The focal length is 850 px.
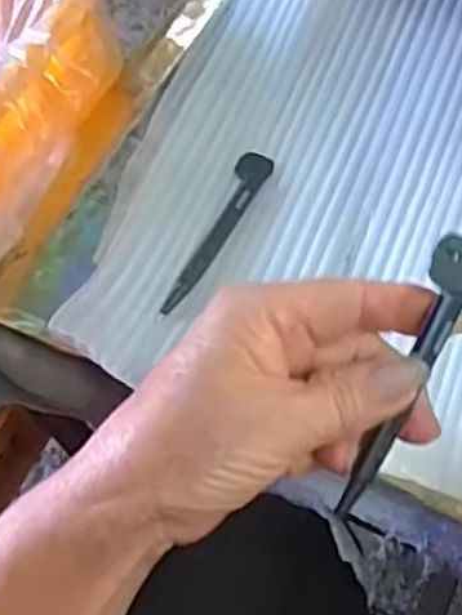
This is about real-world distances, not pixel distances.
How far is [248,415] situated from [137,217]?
0.571ft

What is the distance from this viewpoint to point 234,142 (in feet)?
1.381

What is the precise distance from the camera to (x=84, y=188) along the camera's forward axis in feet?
1.368

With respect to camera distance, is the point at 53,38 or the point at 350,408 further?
the point at 53,38

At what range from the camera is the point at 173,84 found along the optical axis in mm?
441

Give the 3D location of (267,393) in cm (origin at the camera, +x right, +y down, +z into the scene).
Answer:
(1.1, 2.6, 25.6)

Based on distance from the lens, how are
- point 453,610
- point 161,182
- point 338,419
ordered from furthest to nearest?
point 453,610 > point 161,182 > point 338,419

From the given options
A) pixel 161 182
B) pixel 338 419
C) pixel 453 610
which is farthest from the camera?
pixel 453 610

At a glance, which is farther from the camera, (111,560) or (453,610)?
(453,610)

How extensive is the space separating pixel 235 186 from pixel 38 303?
0.106m

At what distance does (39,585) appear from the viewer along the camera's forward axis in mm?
257

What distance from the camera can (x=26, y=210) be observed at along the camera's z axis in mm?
428

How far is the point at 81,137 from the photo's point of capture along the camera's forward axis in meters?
0.452

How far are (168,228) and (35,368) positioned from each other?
0.087m

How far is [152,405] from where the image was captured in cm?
25.4

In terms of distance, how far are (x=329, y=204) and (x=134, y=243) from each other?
92mm

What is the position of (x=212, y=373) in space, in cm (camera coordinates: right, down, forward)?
(-0.5, 2.0, 25.5)

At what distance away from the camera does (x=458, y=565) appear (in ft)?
1.097

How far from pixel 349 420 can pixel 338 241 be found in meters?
0.144

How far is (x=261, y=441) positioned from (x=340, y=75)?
0.803ft

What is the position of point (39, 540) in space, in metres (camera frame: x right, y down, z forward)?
(-0.056, 0.069, 0.253)

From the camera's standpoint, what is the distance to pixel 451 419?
1.116 feet

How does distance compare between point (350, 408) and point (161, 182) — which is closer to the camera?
point (350, 408)
